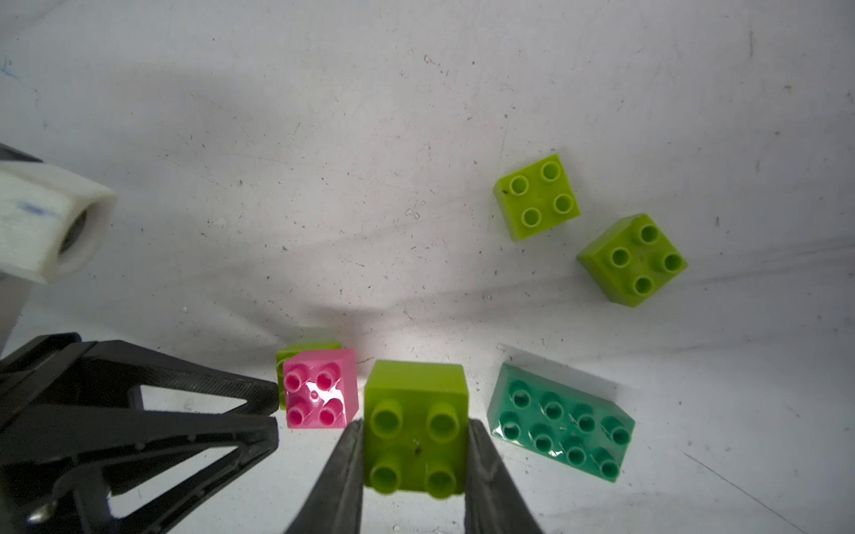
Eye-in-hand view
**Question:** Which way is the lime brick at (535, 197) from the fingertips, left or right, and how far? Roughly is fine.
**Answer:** 0.06 m to the right

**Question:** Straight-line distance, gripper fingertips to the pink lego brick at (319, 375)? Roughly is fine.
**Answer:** 0.07 m

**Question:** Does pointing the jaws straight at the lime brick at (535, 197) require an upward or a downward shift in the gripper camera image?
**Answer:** Up

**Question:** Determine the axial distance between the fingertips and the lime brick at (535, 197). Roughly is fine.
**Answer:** 0.09 m

